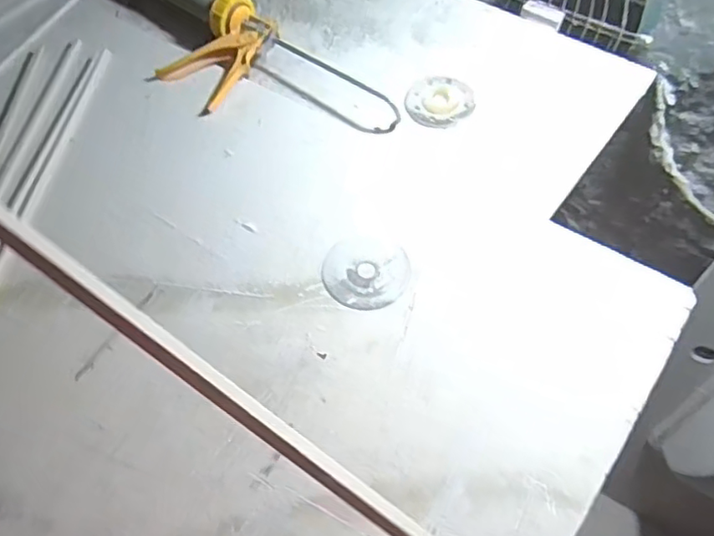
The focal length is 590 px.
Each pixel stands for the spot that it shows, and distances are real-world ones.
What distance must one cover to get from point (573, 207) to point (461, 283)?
0.552 m

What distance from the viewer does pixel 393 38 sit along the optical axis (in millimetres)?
864

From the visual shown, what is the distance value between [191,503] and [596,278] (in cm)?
47.9

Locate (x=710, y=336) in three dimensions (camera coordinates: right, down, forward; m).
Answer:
(0.572, 0.116, 0.988)

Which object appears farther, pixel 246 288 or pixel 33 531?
pixel 246 288

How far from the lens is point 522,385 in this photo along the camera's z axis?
0.598 metres

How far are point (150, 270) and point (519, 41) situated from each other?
591 mm

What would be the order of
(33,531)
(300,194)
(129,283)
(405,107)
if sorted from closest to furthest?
(33,531) < (129,283) < (300,194) < (405,107)

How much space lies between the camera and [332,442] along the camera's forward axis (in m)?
0.535

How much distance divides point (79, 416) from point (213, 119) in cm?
40.9

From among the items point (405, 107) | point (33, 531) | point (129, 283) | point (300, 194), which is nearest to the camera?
point (33, 531)

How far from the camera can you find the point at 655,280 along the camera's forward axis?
25.49 inches

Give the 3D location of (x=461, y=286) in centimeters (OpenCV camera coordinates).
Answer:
(11.3, 2.2, 65.1)

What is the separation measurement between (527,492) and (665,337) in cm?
21.6

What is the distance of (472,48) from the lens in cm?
85.2

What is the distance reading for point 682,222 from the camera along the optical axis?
1.000 metres

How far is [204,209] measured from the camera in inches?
27.10

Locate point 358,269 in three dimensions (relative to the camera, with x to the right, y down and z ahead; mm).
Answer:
(0, 4, 654)

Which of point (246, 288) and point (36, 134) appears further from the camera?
point (36, 134)

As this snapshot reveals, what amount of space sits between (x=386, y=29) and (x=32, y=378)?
655mm

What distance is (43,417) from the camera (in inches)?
22.66

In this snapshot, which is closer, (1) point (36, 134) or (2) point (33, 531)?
(2) point (33, 531)

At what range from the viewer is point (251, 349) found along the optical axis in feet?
1.980
